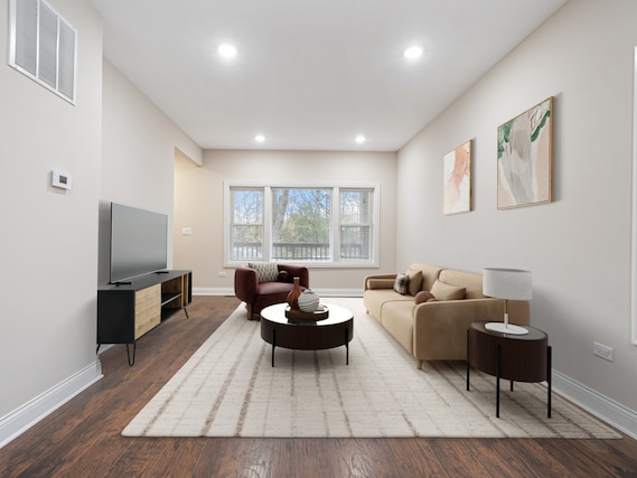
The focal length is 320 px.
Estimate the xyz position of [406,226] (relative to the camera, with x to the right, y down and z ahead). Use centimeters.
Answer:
(164, -23, 605)

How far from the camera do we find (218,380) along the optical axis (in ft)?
8.42

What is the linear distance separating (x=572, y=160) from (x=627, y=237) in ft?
2.28

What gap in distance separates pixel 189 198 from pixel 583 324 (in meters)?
6.10

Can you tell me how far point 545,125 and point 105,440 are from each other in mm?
3776

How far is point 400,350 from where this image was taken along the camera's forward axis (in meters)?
3.36

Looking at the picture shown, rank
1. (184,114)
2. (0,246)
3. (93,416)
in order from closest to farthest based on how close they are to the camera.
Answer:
(0,246)
(93,416)
(184,114)

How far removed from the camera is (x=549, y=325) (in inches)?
105

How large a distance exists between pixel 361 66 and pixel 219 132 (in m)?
2.91

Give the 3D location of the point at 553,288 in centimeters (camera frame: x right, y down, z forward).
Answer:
(186, 39, 261)

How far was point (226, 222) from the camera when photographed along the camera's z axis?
20.6 ft

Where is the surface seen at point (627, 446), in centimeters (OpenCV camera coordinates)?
(175, 118, 189)

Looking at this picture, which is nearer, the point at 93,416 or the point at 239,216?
the point at 93,416

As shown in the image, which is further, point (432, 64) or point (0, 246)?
point (432, 64)

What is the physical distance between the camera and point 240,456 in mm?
1685

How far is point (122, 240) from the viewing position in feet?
10.5

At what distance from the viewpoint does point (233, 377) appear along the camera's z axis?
261cm

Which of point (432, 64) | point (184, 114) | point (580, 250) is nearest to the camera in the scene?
point (580, 250)

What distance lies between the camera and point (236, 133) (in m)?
5.41

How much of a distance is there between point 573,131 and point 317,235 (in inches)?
185

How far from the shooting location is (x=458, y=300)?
2926 mm

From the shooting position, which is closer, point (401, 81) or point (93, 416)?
point (93, 416)

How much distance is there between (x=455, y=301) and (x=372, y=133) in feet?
11.7
